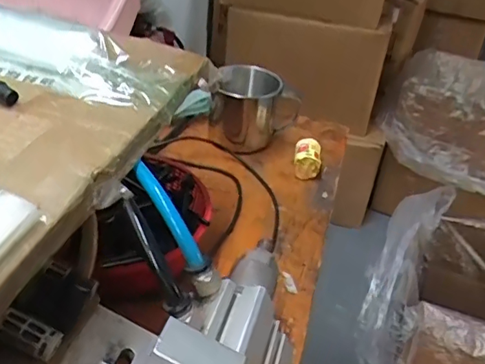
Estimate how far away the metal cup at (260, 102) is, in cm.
54.2
